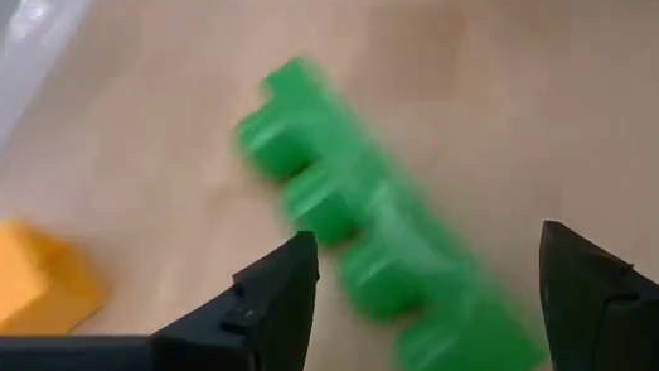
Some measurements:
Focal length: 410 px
**Range to the long green block at 384,253? Report lengths in inches. Use a full sentence.**
From where the picture was taken, the long green block at 384,253 is about 5.1 inches away.

**which one is more distant the point at 618,294 or the point at 232,226
Use a full sentence.**
In terms of distance to the camera, between the point at 618,294 and the point at 232,226 the larger belongs to the point at 232,226.

**Give me the depth of the point at 447,263. Report lengths in inches. Use a full sentence.**
The distance from the camera to the point at 447,263 is 4.9 inches.

**Next, the distance between the point at 447,263 and the long green block at 384,253. Report lengths in inches. Use a full sentence.**
The distance separating the point at 447,263 and the long green block at 384,253 is roughly 0.8 inches.

**Along the viewing direction, how far away is the point at 232,323? Report lengths in inches. Use a full sentence.**
Relative to the camera, the point at 232,323 sits at a depth of 2.4 inches.

